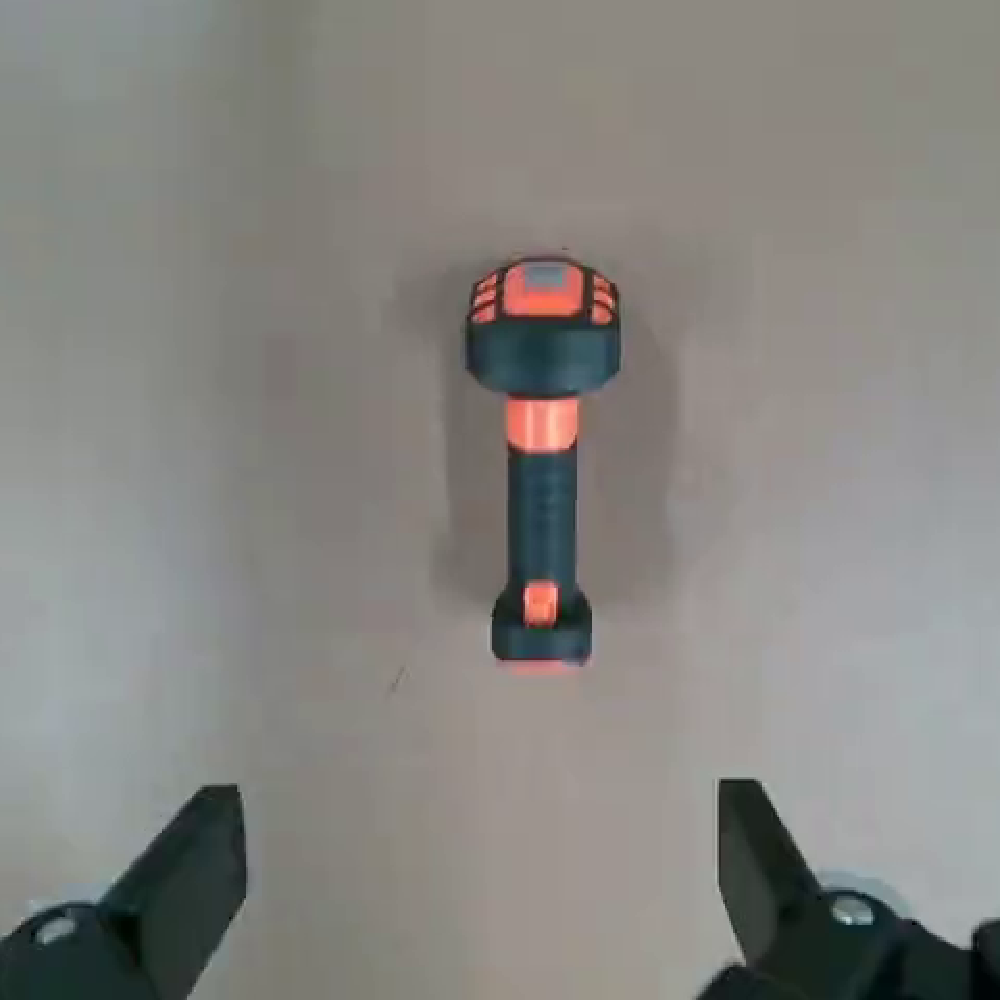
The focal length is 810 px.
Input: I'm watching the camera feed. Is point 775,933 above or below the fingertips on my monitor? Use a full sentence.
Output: Point 775,933 appears below the fingertips in the 2D image.
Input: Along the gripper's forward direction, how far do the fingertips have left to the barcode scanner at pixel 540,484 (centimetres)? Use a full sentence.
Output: The along-axis distance from the fingertips to the barcode scanner at pixel 540,484 works out to 20.3cm.
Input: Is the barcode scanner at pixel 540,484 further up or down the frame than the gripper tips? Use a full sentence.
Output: The barcode scanner at pixel 540,484 is further up in the frame.
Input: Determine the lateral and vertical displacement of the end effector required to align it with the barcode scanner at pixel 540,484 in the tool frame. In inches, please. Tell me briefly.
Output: The gripper should go 0.5in right and 1.6in up.
